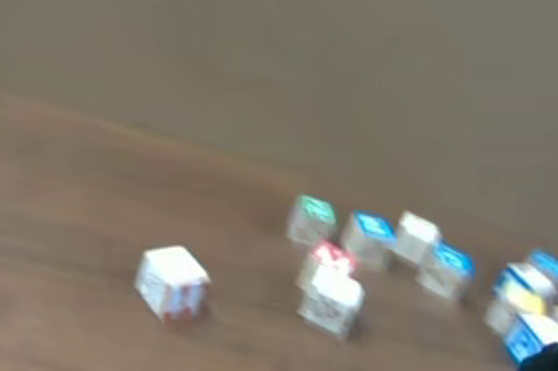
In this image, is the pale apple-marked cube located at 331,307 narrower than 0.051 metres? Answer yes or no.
Yes.
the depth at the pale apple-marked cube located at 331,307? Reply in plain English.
From where the picture was taken, the pale apple-marked cube located at 331,307 is about 0.427 metres away.
